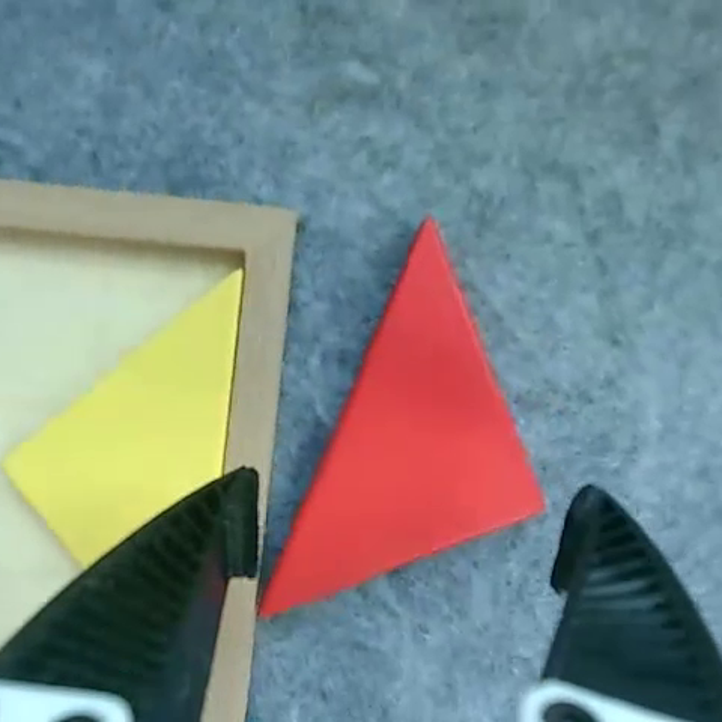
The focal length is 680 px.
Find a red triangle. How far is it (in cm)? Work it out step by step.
Position in the image: (423, 473)
Endpoints: (341, 415), (542, 500)
Apparent size = sqrt((542 - 341)**2 + (500 - 415)**2) = 218 px
Actual size ~ 4.7 cm
Distance = focal length * actual size / apparent size = 680 * 4.7 / 218 = 14.7 cm
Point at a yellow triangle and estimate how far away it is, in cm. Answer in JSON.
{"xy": [139, 444], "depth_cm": 14.9}
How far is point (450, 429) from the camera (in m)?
0.147
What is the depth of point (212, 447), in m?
0.148
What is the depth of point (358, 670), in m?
0.159
